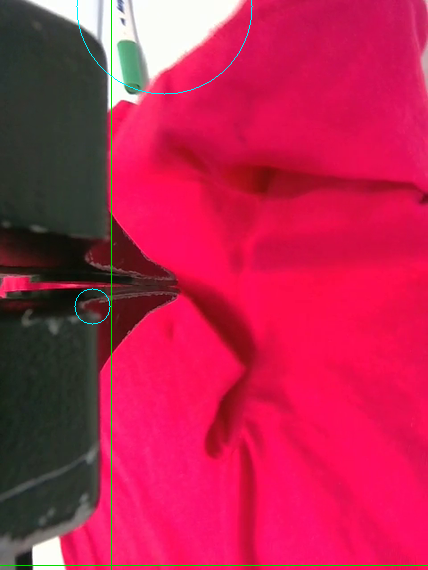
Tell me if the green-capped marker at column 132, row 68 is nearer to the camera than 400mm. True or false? true
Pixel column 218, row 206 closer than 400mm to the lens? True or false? true
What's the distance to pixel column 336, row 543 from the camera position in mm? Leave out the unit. 146
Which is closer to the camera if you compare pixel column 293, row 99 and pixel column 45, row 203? pixel column 45, row 203
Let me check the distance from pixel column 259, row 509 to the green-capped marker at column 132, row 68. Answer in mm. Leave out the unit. 260
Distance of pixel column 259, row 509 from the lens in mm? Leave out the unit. 171
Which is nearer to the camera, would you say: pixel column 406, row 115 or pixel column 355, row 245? pixel column 406, row 115
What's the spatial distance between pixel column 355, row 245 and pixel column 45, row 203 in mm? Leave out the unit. 127
